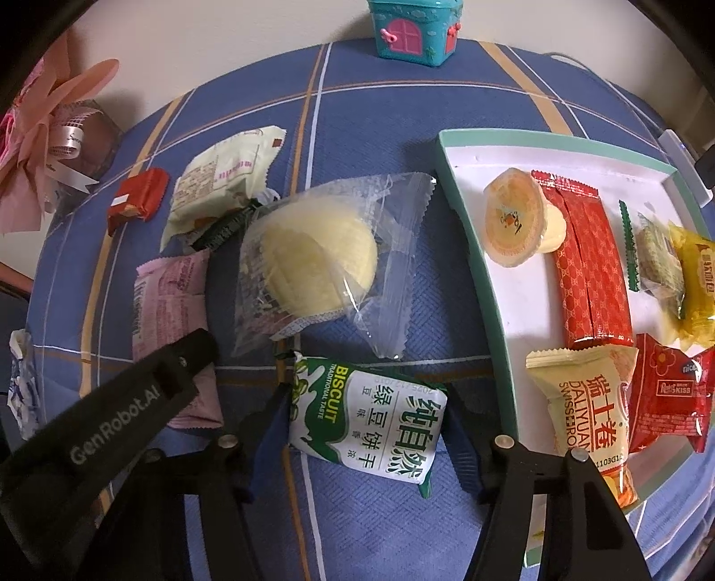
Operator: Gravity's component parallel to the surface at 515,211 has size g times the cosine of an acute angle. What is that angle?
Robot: about 22 deg
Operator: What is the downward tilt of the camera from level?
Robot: about 71 deg
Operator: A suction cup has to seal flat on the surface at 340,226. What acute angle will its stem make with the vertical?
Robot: about 14 deg
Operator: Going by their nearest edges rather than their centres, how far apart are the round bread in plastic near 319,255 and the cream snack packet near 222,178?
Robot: about 1.4cm
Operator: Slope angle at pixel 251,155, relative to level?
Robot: about 21 deg
